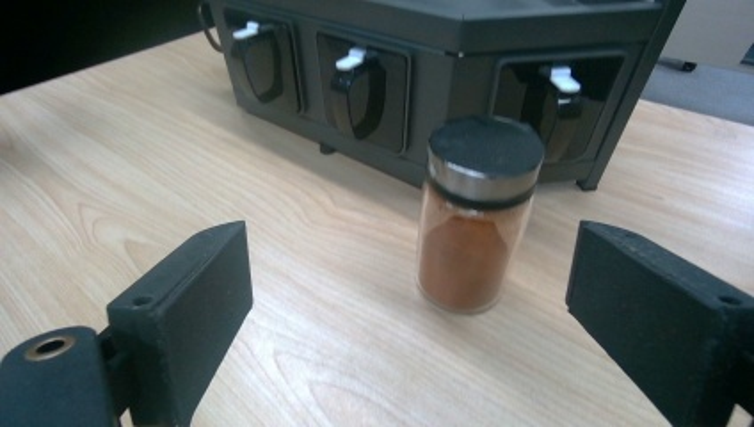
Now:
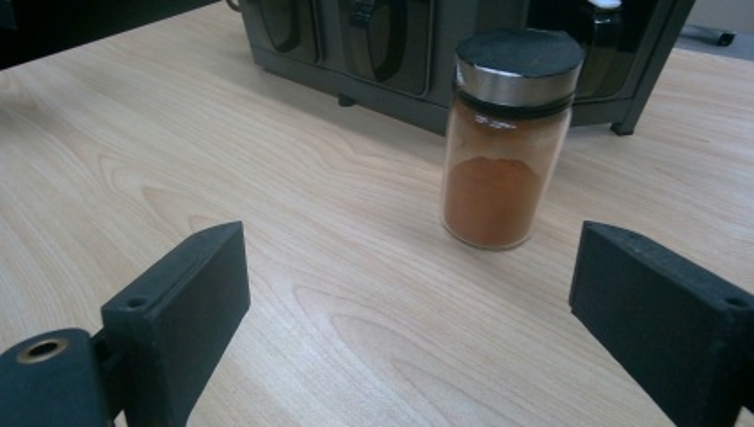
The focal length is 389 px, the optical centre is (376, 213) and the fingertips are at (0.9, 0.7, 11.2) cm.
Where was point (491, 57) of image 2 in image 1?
[461, 152]
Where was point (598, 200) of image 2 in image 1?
[562, 259]
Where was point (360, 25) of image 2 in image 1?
[340, 91]
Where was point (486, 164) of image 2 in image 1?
[457, 241]
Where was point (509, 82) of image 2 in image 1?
[475, 182]
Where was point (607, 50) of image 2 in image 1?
[571, 122]
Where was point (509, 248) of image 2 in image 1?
[479, 311]
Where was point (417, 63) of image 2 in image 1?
[394, 125]
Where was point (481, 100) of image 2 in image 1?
[450, 191]
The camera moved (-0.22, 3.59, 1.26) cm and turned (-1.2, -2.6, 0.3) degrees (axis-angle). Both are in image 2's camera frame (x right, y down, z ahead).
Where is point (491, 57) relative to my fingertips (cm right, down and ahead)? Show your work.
Match in image 1: (461, 152)
Lens distortion: small
Without the rotation = (461, 152) rotated by (1.2, 2.6, -0.3) degrees = (480, 142)
Disparity in y = 142 - 57 = 85 px
Pixels from centre = 142 - 213 = -71 px
Depth = (focal length * move down - pixels from centre * move ahead) / disparity = (389 * 3.59 - (-71) * 1.26) / 85 = (1396.51 - (-89.46)) / 85 = 1485.97 / 85 = 17.5 cm
Right of the camera = (x - centre x) * depth / focal length = (491 - 376) * 17.5 / 389 = 5.2 cm
Down from the camera = (y - centre y) * depth / focal length = (57 - 213) * 17.5 / 389 = -7.0 cm
From the fingertips = (right, down, depth) - fingertips = (5.2, -7.0, 17.5) - (0.9, 0.7, 11.2) = (4.3, -7.7, 6.3) cm
Between the fingers? no
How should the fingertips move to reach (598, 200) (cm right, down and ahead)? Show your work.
Match in image 1: (562, 259)
Lens distortion: small
Without the rotation = (562, 259) rotated by (1.2, 2.6, -0.3) degrees = (584, 251)
Disparity in y = 251 - 200 = 51 px
Pixels from centre = 251 - 213 = 38 px
Depth = (focal length * move down - pixels from centre * move ahead) / disparity = (389 * 3.59 - 38 * 1.26) / 51 = (1396.51 - 47.88) / 51 = 1348.63 / 51 = 26.4 cm
Right of the camera ≈ 15.2 cm
Down from the camera ≈ -0.9 cm
From the fingertips = (right, down, depth) - fingertips = (15.2, -0.9, 26.4) - (0.9, 0.7, 11.2) = (14.3, -1.6, 15.2) cm
Between the fingers? no
